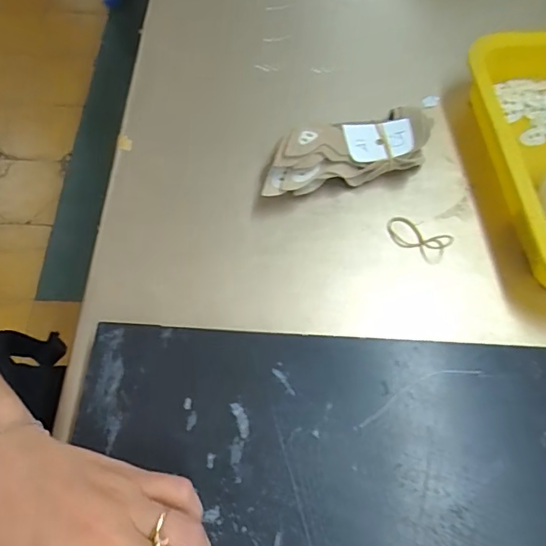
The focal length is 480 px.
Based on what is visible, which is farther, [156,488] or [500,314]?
[500,314]

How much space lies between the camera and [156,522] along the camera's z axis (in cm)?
22.7

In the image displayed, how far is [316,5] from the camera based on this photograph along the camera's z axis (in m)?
0.484

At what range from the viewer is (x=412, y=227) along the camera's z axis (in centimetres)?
38.0

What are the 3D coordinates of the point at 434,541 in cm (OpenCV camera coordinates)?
(8.8, 14.7, 26.4)

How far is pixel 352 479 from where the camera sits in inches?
10.91

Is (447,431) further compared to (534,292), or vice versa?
(534,292)

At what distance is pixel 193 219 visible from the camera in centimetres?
38.2

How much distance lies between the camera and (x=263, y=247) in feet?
1.195

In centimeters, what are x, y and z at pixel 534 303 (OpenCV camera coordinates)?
(19.5, 2.3, 36.1)

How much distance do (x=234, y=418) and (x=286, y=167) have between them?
0.186 meters

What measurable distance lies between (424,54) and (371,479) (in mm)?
403

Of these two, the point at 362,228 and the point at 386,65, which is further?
the point at 386,65

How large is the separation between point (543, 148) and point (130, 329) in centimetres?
37.3

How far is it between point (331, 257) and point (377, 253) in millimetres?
36

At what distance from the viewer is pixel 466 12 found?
50.1 centimetres

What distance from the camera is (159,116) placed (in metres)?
0.440

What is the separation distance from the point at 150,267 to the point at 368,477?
207 millimetres

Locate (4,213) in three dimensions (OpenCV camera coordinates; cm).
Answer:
(-67.0, -14.8, 120.4)

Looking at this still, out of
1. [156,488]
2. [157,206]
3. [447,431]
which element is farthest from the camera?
[157,206]

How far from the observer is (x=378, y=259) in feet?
1.206

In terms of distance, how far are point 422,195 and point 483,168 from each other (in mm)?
57

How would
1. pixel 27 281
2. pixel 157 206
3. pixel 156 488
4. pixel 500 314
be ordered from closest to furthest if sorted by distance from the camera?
1. pixel 156 488
2. pixel 500 314
3. pixel 157 206
4. pixel 27 281
